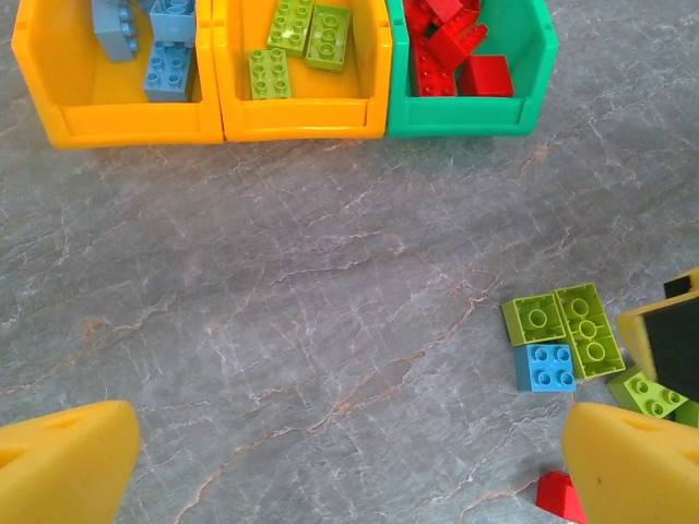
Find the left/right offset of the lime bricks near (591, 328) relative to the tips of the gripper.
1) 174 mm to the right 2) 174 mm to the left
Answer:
1
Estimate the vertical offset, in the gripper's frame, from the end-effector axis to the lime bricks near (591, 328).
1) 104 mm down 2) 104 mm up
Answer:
1
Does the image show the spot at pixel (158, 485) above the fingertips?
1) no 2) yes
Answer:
1
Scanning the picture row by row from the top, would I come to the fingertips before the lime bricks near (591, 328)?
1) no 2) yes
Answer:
1
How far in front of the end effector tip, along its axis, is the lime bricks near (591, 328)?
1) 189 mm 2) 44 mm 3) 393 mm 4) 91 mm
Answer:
1
